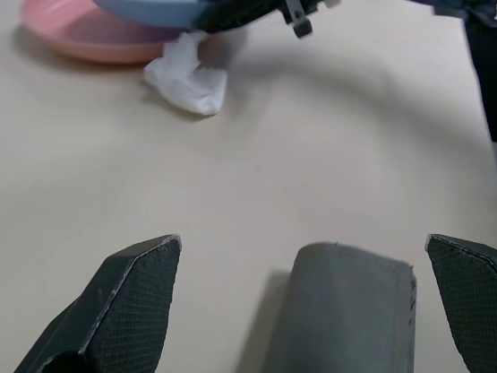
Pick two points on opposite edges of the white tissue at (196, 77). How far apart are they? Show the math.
Real size ≈ 6.9 cm
Edges: (163, 46), (223, 102)
Apparent size = √((223 - 163)² + (102 - 46)²) = 82 px
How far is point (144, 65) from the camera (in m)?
0.330
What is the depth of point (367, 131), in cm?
28.7
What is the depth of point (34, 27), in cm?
32.4
